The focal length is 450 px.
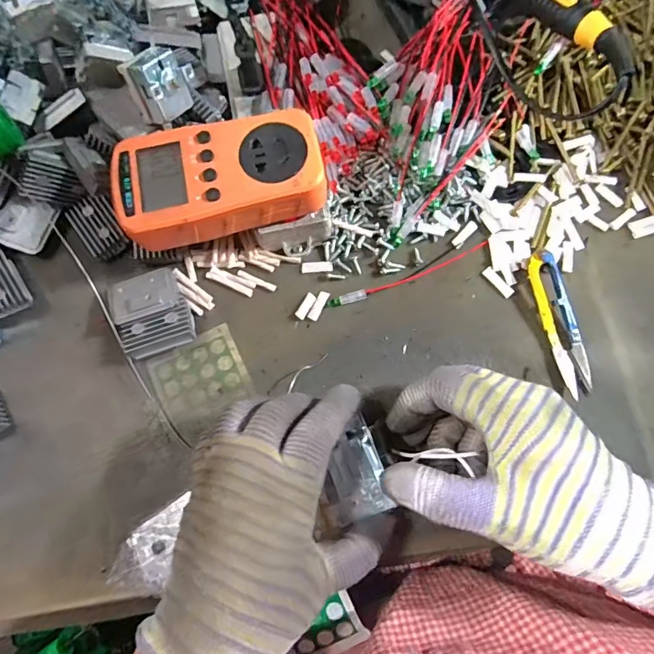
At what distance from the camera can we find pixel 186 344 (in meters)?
0.303

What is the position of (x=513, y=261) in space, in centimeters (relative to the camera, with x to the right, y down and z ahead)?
(13.5, -4.7, 32.4)

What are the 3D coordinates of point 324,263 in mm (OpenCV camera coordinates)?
(-2, -46, 325)

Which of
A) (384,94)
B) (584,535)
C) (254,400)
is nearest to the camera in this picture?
(584,535)

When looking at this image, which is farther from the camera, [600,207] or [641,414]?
[600,207]

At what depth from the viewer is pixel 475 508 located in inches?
8.28

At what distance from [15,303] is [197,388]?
142 millimetres

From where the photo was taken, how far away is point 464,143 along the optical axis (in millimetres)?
327

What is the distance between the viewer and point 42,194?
0.310 m

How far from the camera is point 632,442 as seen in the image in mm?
286

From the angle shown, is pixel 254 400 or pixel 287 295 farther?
pixel 287 295

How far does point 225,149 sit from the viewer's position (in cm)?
27.6

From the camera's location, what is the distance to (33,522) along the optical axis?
285 mm

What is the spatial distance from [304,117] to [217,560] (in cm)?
24.9

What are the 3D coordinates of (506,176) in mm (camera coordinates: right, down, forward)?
(135, -113, 338)

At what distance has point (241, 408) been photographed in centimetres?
24.6

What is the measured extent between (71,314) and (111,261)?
0.154ft

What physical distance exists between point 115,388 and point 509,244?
29.6 cm

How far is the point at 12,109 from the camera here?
310 mm

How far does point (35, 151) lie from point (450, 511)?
0.334 m

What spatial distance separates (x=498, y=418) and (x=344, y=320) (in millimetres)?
131

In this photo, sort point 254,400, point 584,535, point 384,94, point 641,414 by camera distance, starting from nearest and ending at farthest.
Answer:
point 584,535, point 254,400, point 641,414, point 384,94

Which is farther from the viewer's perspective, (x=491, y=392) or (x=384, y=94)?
(x=384, y=94)
